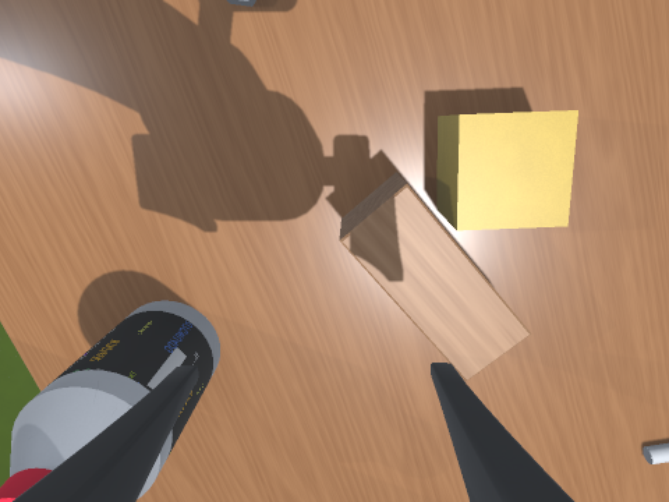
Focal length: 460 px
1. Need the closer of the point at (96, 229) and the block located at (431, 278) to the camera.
block located at (431, 278)
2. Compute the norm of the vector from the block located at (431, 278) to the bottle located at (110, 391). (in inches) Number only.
5.6
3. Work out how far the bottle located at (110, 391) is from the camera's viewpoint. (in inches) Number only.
7.3
